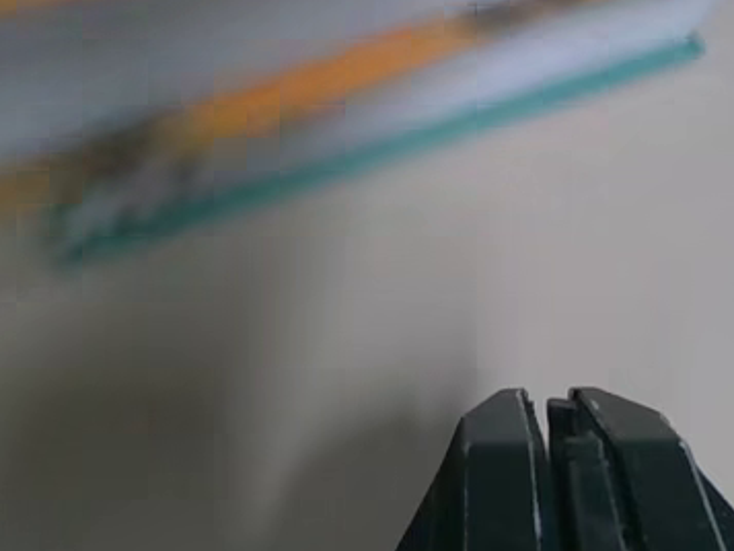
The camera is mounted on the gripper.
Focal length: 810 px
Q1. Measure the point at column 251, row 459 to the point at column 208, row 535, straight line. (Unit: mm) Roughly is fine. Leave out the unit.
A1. 13

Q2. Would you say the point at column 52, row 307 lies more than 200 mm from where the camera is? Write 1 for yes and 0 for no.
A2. 0

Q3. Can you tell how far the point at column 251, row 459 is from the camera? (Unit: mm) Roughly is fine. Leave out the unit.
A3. 118

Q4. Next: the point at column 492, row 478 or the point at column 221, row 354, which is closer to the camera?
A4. point at column 492, row 478

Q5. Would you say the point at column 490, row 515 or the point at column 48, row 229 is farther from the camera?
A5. point at column 48, row 229

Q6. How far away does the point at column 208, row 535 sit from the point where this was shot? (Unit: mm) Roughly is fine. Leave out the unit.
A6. 110

